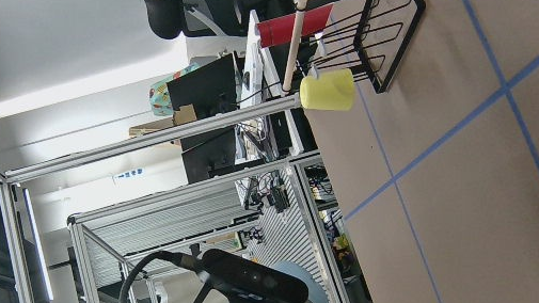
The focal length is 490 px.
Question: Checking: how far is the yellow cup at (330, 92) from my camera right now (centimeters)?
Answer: Somewhere near 88 cm.

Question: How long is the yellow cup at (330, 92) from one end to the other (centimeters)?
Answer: It comes to about 10 cm.

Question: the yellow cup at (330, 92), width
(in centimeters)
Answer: I'd put it at 7 cm.

